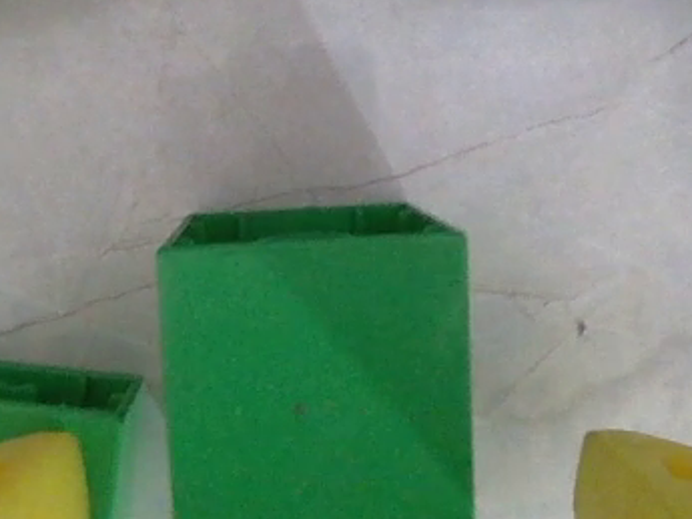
Input: Need depth of the green plastic brick near (315, 395) from the camera. (Unit: inches) A rough figure will do. Leave out the unit.
Output: 3
Input: Wrist camera view: which way, up or down, to aim the gripper at the green plastic brick near (315, 395)?
Output: up
